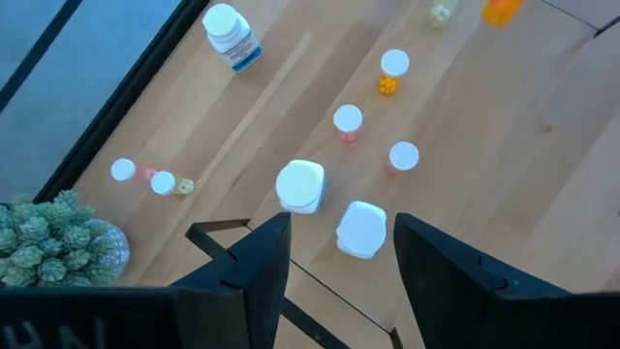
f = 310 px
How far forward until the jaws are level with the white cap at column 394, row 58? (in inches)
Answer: 8.9
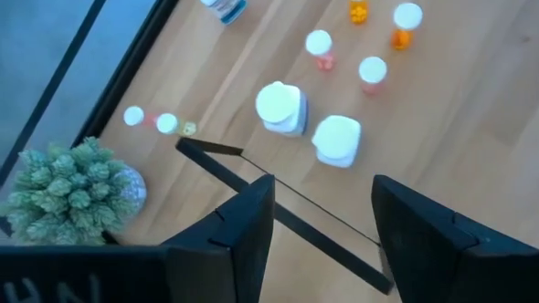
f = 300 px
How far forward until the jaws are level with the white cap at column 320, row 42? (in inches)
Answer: 9.0
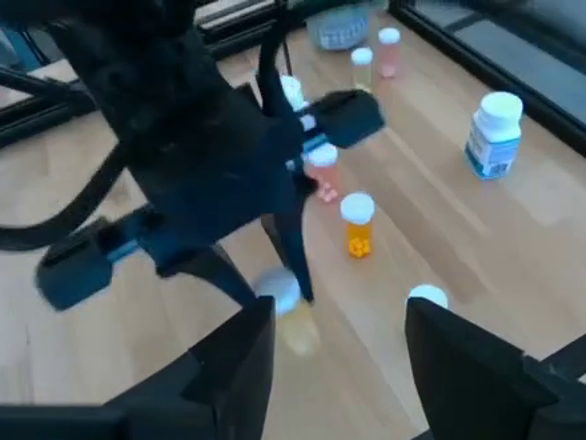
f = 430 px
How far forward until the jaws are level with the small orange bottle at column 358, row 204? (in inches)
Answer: 9.4
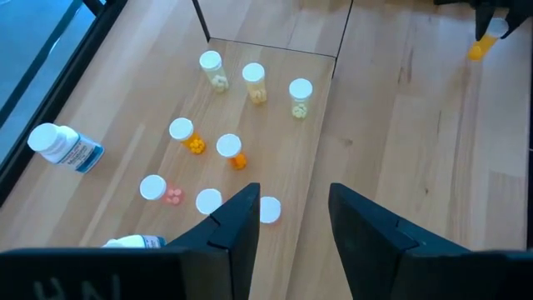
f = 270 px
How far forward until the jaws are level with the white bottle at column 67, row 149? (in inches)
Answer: 9.7
